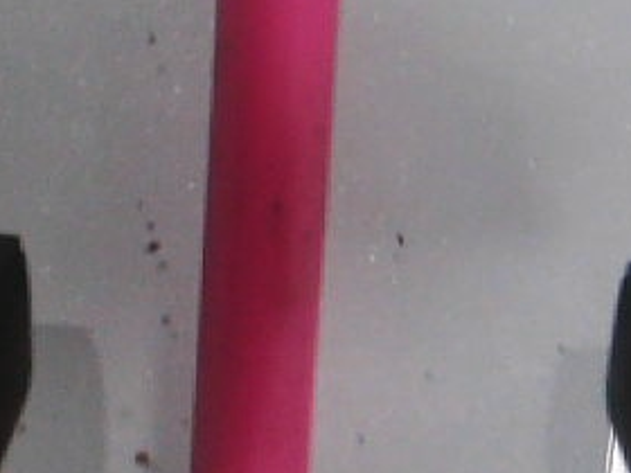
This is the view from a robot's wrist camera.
What's the length of the vector from the spot at (406, 327) to the spot at (246, 435)? Give it in cm.
approximately 2.6 centimetres
is the spot at (312, 307) further away than 18 centimetres from cam
no
Camera-to-spot at (406, 327) range? Give it in cm.
approximately 15.5 centimetres
Checking: how far is the spot at (314, 88) from my camera right now? Give it in cm.
approximately 13.8 centimetres
Tell me how far it is between the spot at (508, 460) and the spot at (406, 199). Give it in cm.
approximately 3.9 centimetres
Tell me the distance from the viewpoint to the spot at (508, 460). Give it in cm.
approximately 15.8 centimetres
Compute the depth of the spot at (246, 435) in camera coordinates. Give it in cm.
approximately 14.5 centimetres
Say how far the spot at (276, 444) is from the spot at (314, 88). Give it in cm.
approximately 4.5 centimetres
